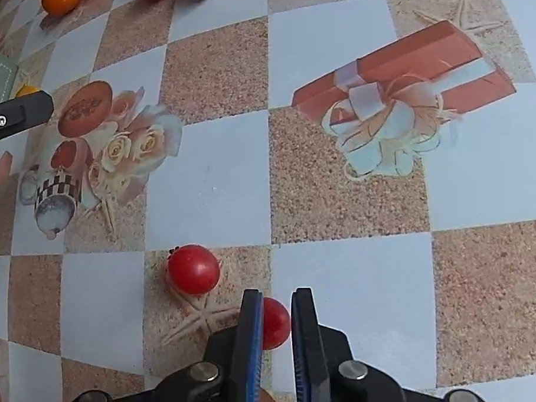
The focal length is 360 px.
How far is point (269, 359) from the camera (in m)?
0.142
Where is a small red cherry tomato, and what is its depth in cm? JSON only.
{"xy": [274, 324], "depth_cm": 13.5}
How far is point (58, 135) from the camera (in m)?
0.218
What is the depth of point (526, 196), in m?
0.124
